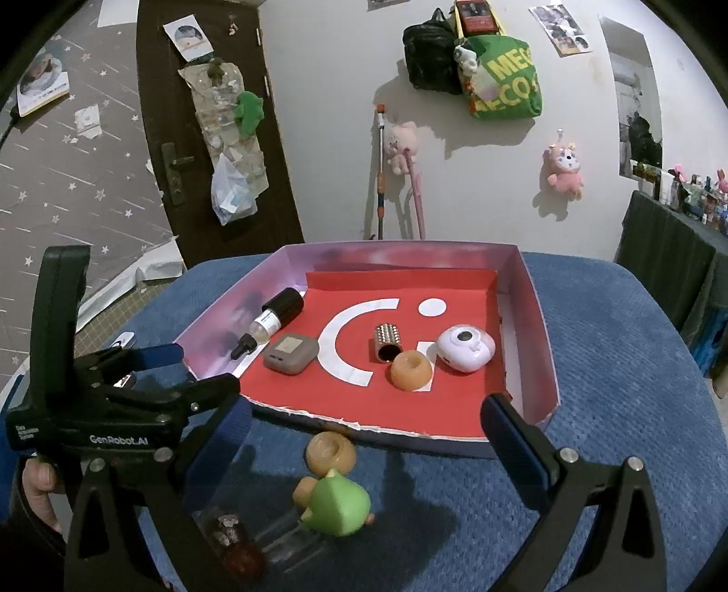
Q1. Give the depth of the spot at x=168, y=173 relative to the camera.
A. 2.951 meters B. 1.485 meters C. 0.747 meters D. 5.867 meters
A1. C

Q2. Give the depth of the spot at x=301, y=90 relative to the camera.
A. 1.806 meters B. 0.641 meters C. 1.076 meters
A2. C

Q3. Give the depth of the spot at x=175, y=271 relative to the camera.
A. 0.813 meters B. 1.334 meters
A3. A

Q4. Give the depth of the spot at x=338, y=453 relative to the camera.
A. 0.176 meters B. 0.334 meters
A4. A

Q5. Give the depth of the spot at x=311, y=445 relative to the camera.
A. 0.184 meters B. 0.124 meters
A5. A

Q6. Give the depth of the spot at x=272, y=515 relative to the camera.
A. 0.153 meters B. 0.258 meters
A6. A

